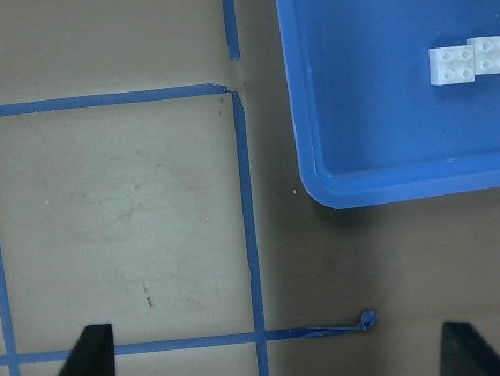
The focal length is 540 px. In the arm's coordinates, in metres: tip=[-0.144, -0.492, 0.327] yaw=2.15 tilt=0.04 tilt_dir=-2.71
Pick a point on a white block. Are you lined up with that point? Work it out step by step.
White block: pixel (493, 50)
Where the gripper would land: (253, 172)
Offset right in the picture ≈ 0.208 m
Offset up in the picture ≈ 0.105 m
Picture right, in the arm's axes = (cos(yaw), sin(yaw)) = (cos(2.15), sin(2.15)) = (-0.547, 0.837)
Picture up, in the arm's axes = (-sin(yaw), cos(yaw)) = (-0.837, -0.547)
Move = offset right × picture right + offset up × picture up = 0.208 × (-0.547, 0.837) + 0.105 × (-0.837, -0.547) = (-0.202, 0.117) m
Goal = tip + move = (-0.144, -0.492) + (-0.202, 0.117) = (-0.346, -0.375) m
Length of the move = √((-0.202)² + 0.117²) = 0.233 m
Lined up (within 0.02 m)? 0.233 ≥ 0.02, so no
